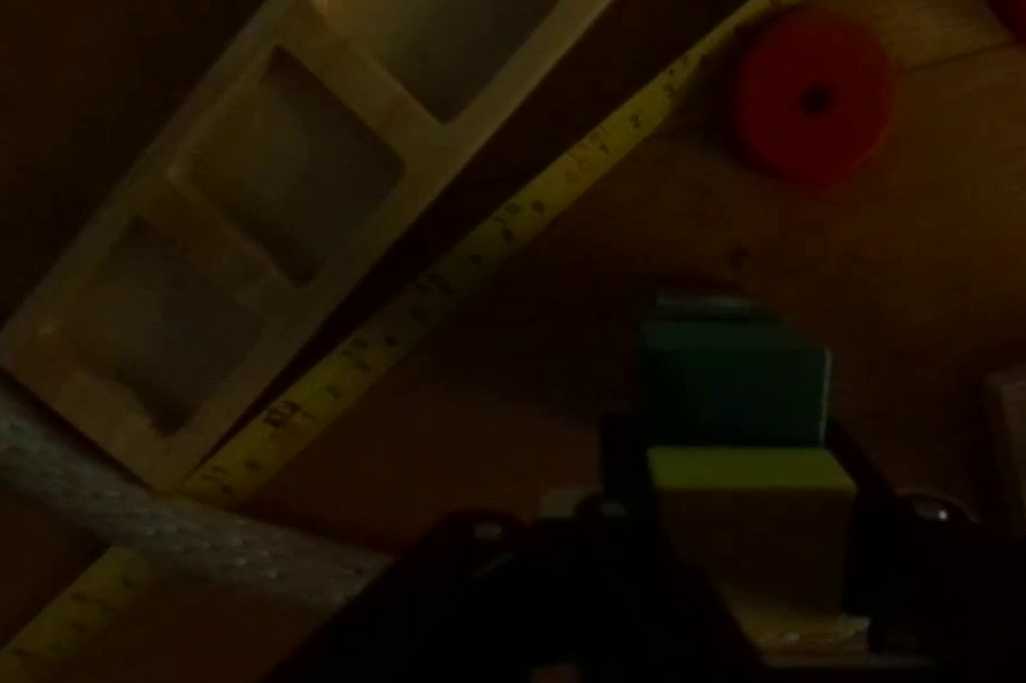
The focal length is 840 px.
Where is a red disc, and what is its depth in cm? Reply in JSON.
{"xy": [814, 85], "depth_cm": 19.0}
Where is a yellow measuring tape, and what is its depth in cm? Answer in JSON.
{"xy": [247, 462], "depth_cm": 21.7}
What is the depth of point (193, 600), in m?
0.230
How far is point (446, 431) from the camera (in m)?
0.218
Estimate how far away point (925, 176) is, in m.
0.202
